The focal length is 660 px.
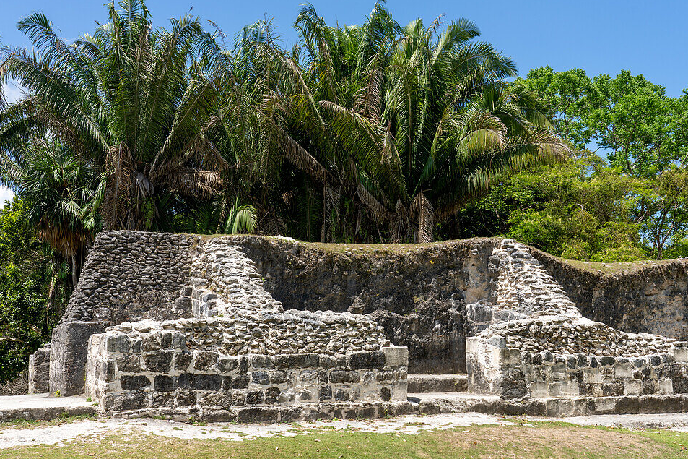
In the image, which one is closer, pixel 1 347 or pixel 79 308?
pixel 79 308

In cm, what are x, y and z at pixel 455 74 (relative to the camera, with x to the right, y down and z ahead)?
(349, -484, 2075)

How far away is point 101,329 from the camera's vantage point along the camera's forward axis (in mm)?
11785

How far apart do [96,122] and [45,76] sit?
1.65 meters

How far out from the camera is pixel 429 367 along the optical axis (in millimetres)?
13572

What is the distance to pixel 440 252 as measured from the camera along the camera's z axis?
14.0 metres

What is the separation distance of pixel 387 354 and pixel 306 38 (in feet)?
51.5

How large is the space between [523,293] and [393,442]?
20.3ft

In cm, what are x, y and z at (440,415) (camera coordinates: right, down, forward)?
(146, 281, 993)

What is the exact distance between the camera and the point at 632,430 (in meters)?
9.68

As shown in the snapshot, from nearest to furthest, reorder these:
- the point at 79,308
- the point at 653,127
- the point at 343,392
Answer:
the point at 343,392, the point at 79,308, the point at 653,127

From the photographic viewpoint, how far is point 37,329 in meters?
18.6

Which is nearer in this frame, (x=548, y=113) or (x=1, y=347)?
(x=1, y=347)

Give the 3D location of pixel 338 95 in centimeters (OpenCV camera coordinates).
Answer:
(-18, -412, 2048)

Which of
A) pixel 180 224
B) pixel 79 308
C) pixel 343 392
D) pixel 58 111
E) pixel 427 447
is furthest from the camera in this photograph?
pixel 180 224

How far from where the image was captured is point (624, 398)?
11.2 m

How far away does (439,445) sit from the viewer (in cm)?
780

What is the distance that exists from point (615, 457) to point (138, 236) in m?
9.26

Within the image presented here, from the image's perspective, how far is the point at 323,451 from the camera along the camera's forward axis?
285 inches

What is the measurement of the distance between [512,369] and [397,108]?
36.2 ft

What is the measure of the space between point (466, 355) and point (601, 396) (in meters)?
2.33

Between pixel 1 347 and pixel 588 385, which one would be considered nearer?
pixel 588 385

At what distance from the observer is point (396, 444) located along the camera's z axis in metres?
7.67
